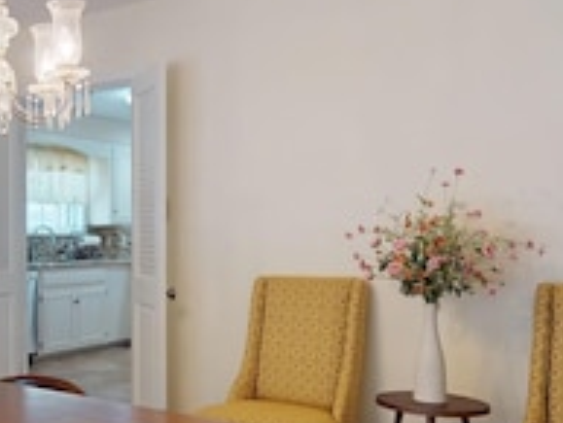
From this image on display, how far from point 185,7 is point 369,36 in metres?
0.95

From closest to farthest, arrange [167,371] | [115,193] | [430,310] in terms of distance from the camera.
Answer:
[430,310], [167,371], [115,193]

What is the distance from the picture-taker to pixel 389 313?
374cm

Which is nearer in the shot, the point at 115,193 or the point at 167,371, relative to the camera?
the point at 167,371

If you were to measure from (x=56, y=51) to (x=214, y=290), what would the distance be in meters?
2.08

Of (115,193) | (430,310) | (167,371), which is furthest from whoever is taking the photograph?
(115,193)

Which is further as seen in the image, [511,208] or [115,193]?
[115,193]

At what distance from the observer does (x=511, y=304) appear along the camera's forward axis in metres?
3.54

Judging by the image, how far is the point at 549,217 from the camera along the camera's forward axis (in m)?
3.49

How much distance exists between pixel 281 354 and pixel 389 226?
707 mm

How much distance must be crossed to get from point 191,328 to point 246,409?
820 millimetres

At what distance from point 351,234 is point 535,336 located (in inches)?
32.5

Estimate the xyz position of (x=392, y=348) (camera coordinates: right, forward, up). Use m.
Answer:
(0.43, 3.73, -0.59)

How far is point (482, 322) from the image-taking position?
3.57 metres

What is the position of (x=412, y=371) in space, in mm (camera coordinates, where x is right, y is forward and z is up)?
(499, 3661, -674)

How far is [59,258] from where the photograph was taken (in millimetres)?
7830

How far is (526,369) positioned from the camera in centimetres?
351

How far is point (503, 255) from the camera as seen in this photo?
3.55 metres

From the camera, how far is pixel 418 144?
3.68 m

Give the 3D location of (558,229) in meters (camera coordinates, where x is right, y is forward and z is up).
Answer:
(0.97, 3.48, -0.07)

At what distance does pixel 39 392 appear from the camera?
2208 mm

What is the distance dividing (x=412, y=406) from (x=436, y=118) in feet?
3.89

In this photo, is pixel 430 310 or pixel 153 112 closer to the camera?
pixel 430 310
